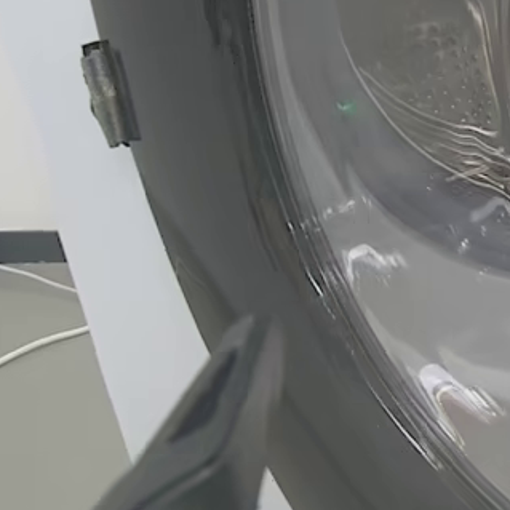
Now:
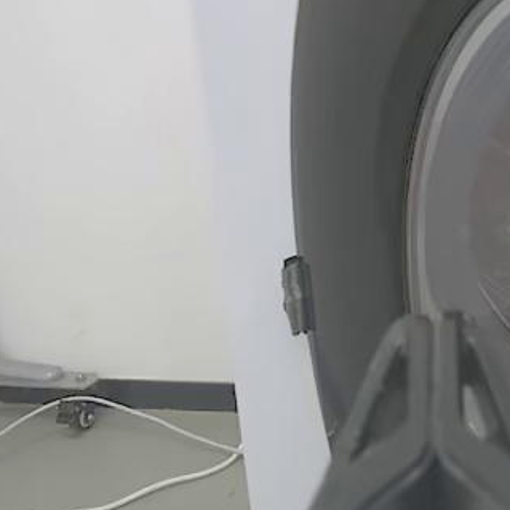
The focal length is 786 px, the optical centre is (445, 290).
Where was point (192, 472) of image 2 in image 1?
[69, 329]
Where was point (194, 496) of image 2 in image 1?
[68, 355]
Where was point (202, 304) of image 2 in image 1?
[63, 142]
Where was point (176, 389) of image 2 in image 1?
[48, 241]
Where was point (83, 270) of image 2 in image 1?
out of view
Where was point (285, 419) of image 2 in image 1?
[123, 261]
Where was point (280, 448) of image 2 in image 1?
[122, 297]
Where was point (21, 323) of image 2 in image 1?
out of view
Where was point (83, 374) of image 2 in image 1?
out of view
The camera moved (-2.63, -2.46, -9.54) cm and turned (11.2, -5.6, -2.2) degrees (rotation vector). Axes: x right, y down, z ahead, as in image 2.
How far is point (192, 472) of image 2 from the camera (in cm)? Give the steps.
In image 1: (69, 329)
Lens distortion: small
Corrected for the turn = (69, 329) rotated by (-11.2, 5.6, 2.2) degrees = (147, 469)
Parallax in x = 147 - 192 = -45 px
Pixels from centre = 147 - 445 = -298 px
Depth = (focal length · move right - pixels from centre · move ahead) / parallax = (786 · (-2.63) - (-298) · (-9.54)) / (-45) = (-2067.18 - 2842.92) / (-45) = -4910.1 / (-45) = 109.1 cm
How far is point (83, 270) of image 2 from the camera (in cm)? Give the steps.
In image 1: out of view, so can't triangulate
Estimated depth ≈ 119.6 cm
